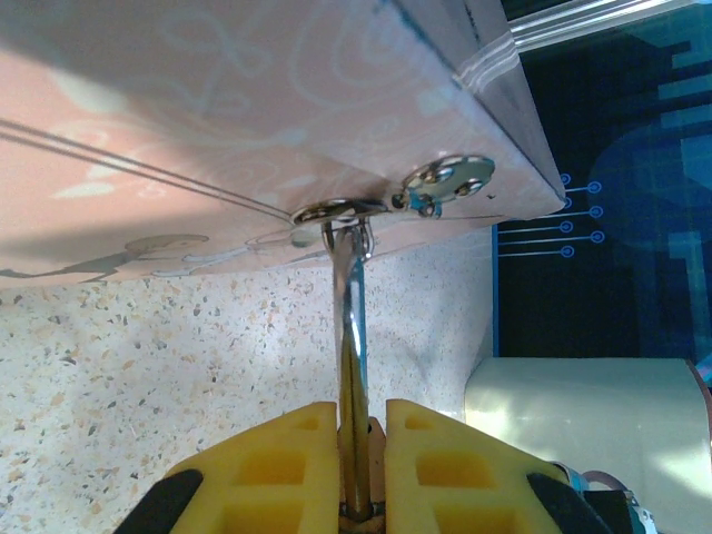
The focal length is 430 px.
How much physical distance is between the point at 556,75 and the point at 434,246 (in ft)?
1.572

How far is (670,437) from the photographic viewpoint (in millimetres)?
351

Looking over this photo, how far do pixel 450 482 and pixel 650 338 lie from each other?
60.0cm

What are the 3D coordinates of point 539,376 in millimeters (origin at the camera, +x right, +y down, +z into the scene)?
(186, 112, 437)

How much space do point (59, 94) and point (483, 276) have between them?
0.541 meters

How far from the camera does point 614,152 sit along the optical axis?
24.16 inches

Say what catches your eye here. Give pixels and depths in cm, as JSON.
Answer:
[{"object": "cream wall", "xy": [579, 423], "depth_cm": 38.8}, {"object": "hasp", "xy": [334, 211], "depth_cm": 7.1}]

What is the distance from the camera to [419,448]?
70mm

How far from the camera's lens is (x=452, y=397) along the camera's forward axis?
0.412 metres

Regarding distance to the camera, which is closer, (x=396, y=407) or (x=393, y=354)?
(x=396, y=407)

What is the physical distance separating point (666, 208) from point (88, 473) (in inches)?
26.53

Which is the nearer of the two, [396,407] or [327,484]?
[327,484]

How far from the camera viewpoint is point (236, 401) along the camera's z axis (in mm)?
175

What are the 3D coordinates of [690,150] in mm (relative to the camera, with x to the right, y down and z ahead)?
(443, -153, 567)

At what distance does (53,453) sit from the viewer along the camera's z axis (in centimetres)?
11.7

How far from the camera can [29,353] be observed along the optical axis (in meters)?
0.113

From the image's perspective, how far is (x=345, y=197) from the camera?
6.9cm

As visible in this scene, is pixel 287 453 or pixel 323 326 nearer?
pixel 287 453
